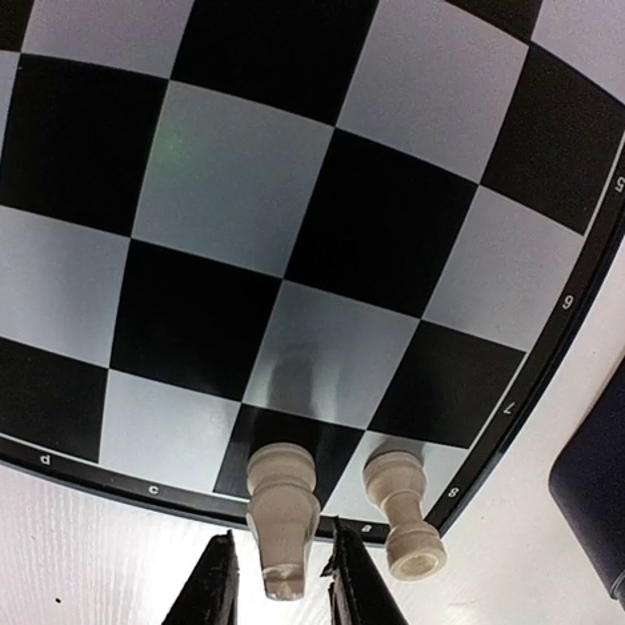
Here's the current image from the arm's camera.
remaining fingertip advance to the pawn seen at (393, 476)? No need to be exact. ~19 mm.
The pawn seen at (393, 476) — how much sideways and how much up or down to line up? No need to be exact. Right: 28 mm and up: 5 mm.
